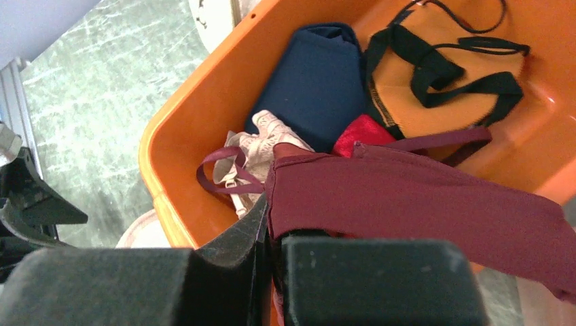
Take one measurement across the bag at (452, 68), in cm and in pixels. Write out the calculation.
Actual size ≈ 13.5 cm
Endpoints: (366, 70), (522, 67)
Apparent size = √((522 - 366)² + (70 - 67)²) = 156 px
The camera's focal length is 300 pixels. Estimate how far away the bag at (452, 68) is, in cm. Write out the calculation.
Depth = focal length × actual size / apparent size = 300 × 13.5 / 156 = 26.0 cm
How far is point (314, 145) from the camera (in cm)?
29.6
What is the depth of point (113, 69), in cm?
48.8
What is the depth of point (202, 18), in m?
0.35
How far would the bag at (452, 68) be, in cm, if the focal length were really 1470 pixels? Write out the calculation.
Depth = focal length × actual size / apparent size = 1470 × 13.5 / 156 = 127.2 cm
